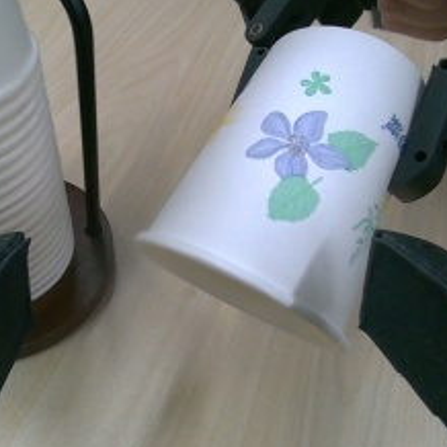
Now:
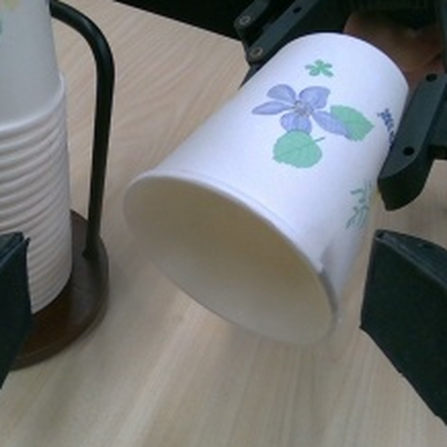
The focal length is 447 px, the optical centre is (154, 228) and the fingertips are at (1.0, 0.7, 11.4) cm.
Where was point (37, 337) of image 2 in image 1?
[43, 324]
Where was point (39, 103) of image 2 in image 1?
[8, 73]
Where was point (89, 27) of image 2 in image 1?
out of view
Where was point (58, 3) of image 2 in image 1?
out of view
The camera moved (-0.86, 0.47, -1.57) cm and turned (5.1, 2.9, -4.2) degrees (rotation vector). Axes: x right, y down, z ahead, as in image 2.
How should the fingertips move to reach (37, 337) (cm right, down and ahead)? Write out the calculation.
Same point in image 1: (43, 324)
Lens distortion: small
Corrected for the turn = (43, 324) rotated by (-5.1, -2.9, 4.2) degrees = (7, 359)
Disparity in x = 7 - 37 = -30 px
Pixels from centre = 7 - 154 = -147 px
Depth = (focal length * move right - pixels from centre * move ahead) / disparity = (447 * (-0.86) - (-147) * (-1.57)) / (-30) = (-384.42 - 230.79) / (-30) = -615.21 / (-30) = 20.5 cm
Right of the camera = (x - centre x) * depth / focal length = (37 - 154) * 20.5 / 447 = -5.4 cm
Down from the camera = (y - centre y) * depth / focal length = (337 - 228) * 20.5 / 447 = 5.0 cm
Offset = (right, down, depth) - fingertips = (-5.4, 5.0, 20.5) - (1.0, 0.7, 11.4) = (-6.4, 4.3, 9.1) cm
Between the fingers? no
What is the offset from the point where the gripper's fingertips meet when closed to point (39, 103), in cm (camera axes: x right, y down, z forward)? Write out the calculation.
Same point in image 1: (8, 73)
Lens distortion: small
Corrected for the turn = (8, 73) rotated by (-5.1, -2.9, 4.2) degrees = (-3, 103)
Disparity in x = -3 - 39 = -42 px
Pixels from centre = -3 - 154 = -157 px
Depth = (focal length * move right - pixels from centre * move ahead) / disparity = (447 * (-0.86) - (-157) * (-1.57)) / (-42) = (-384.42 - 246.49) / (-42) = -630.91 / (-42) = 15.0 cm
Right of the camera = (x - centre x) * depth / focal length = (39 - 154) * 15.0 / 447 = -3.9 cm
Down from the camera = (y - centre y) * depth / focal length = (103 - 228) * 15.0 / 447 = -4.2 cm
Offset = (right, down, depth) - fingertips = (-3.9, -4.2, 15.0) - (1.0, 0.7, 11.4) = (-4.9, -4.9, 3.6) cm
Between the fingers? no
